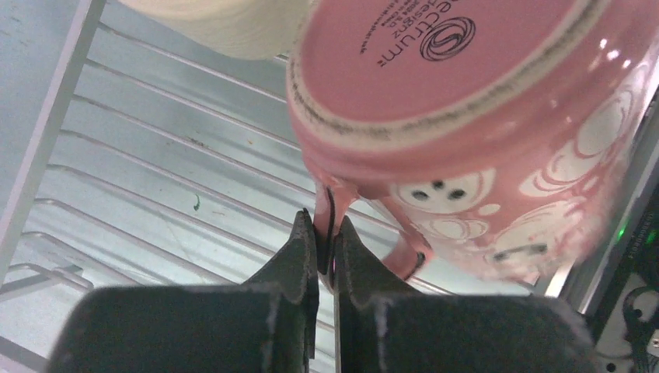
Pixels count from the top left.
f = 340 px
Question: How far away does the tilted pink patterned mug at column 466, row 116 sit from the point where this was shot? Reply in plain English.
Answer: Looking through the camera, the tilted pink patterned mug at column 466, row 116 is about 7.7 centimeters away.

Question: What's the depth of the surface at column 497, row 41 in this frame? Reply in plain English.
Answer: In camera coordinates, the surface at column 497, row 41 has a depth of 7.8 centimeters.

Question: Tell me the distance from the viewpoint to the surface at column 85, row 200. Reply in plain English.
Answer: Along the camera's viewing axis, the surface at column 85, row 200 is 26.5 centimeters out.

